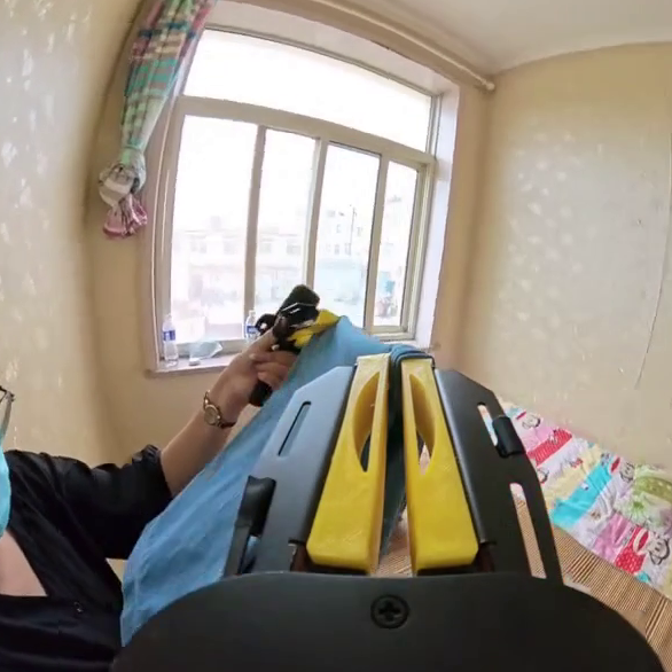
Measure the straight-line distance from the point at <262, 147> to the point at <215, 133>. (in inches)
Around 13.3in.
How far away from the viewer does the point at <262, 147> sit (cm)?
Estimated at 201.6cm.
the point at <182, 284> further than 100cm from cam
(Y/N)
Y
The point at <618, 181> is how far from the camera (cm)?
Depth: 141.9cm.
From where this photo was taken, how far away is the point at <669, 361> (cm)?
It's about 120.9cm away.
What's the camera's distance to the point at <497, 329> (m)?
It's about 2.448m away.
